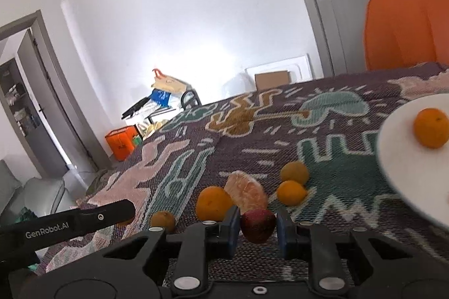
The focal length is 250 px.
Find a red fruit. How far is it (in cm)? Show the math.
Position in the image: (257, 223)
Opposite edges: (258, 208), (258, 243)
Apparent size = 243 − 208 = 35 px
Actual size ≈ 1.8 cm
Depth = focal length × actual size ÷ apparent size = 250 × 1.8 ÷ 35 = 12.9 cm
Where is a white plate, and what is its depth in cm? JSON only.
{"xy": [423, 175], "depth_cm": 18.9}
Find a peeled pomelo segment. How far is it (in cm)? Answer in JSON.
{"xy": [245, 190], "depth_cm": 24.0}
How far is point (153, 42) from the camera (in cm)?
175.7
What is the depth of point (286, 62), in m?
1.628
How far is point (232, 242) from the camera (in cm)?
9.3
